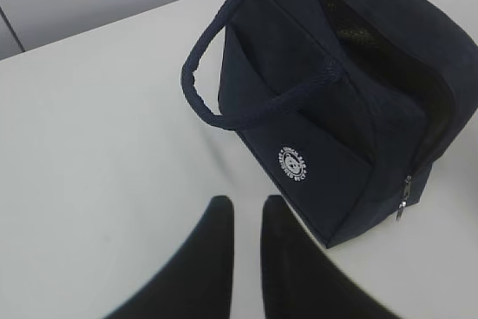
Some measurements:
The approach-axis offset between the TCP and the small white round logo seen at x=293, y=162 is 23.4 cm.
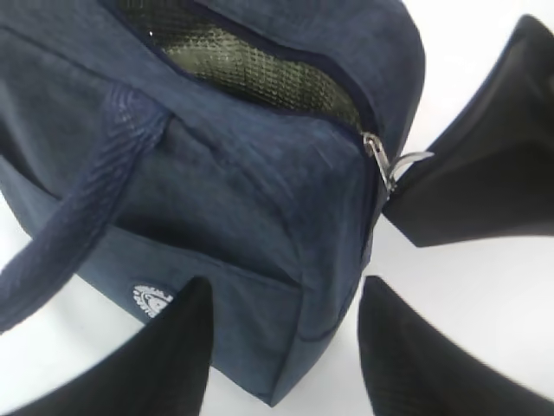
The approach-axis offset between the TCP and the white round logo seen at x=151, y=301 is 6.9 cm.
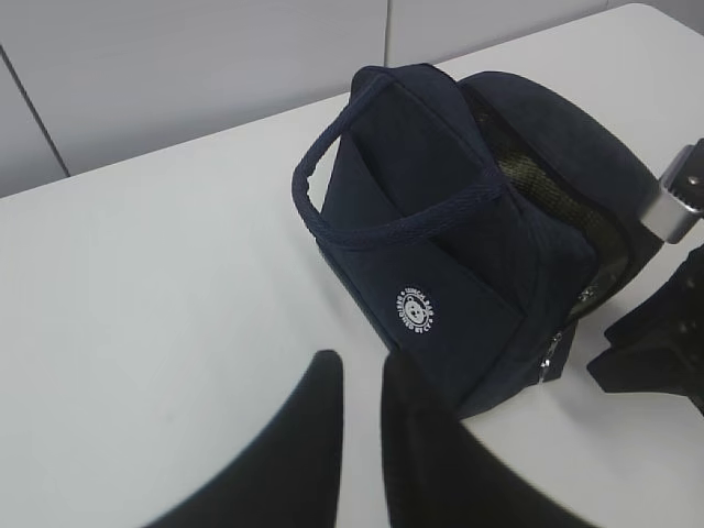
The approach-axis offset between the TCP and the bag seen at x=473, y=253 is 18.3 cm.
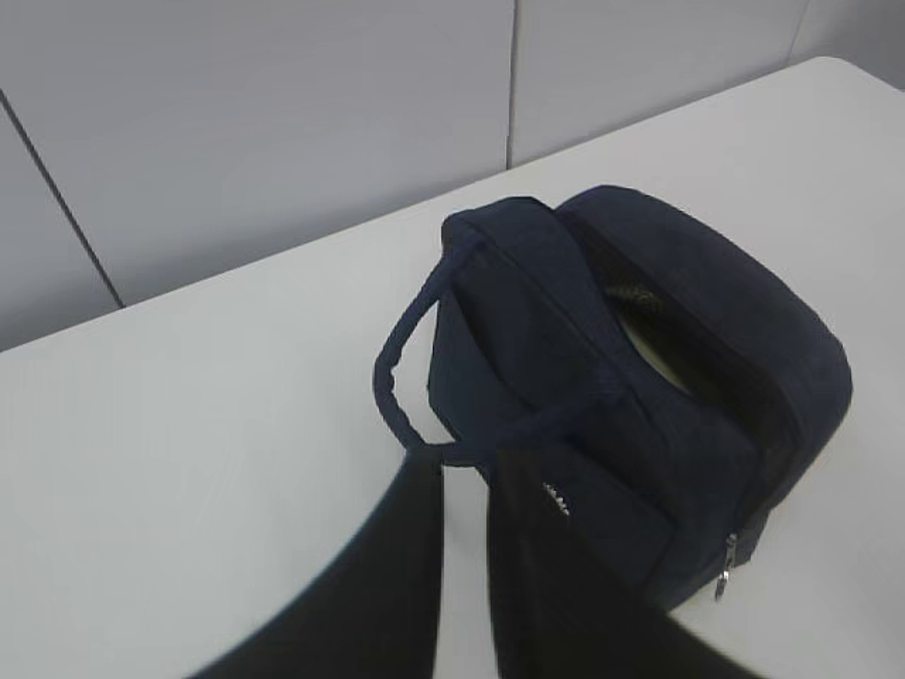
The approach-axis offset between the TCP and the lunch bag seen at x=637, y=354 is 17.5 cm.
